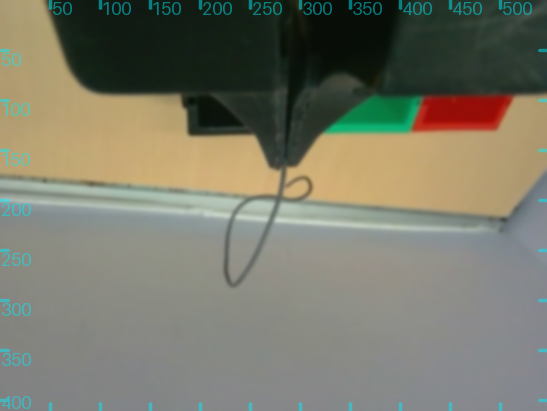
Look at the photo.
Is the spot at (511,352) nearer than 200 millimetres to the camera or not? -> no
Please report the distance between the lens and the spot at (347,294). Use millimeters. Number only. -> 456
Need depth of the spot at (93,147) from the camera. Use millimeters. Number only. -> 395
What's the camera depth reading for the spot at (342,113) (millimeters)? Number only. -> 91
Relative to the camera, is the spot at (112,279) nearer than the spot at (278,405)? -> no
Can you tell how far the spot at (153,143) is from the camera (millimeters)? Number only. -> 411
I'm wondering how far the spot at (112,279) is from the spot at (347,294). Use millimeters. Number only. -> 277
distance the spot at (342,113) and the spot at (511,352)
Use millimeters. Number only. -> 512
